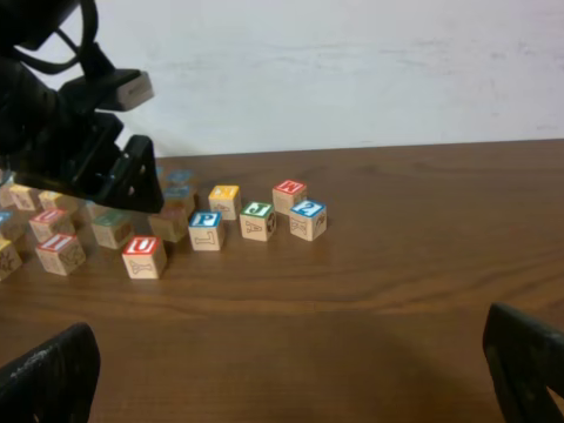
What distance separates point column 160, row 178 from the camera? Measure in metres. 0.512
Which one is closer to the lens, point column 360, row 22 or point column 189, row 158, in this image? point column 360, row 22
please estimate depth for point column 512, row 145
Measure in metres. 0.590
